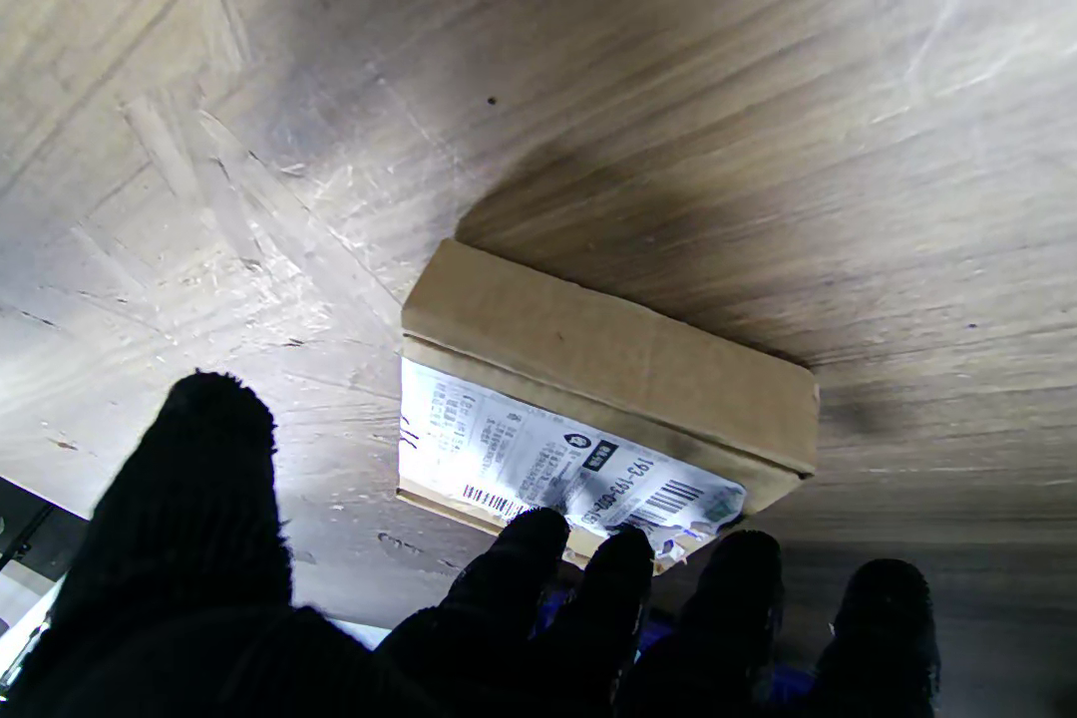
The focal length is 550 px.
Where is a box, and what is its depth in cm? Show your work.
Pixel: (594, 412)
Endpoints: (402, 360), (781, 497)
Apparent span = sqrt((781 - 402)^2 + (497 - 360)^2) = 403 px
Physical span: about 8.9 cm
Distance from the camera = focal length * physical span / apparent span = 550 * 8.9 / 403 = 12.1 cm
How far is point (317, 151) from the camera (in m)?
0.135
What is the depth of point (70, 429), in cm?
37.7
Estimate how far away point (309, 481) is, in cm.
32.2
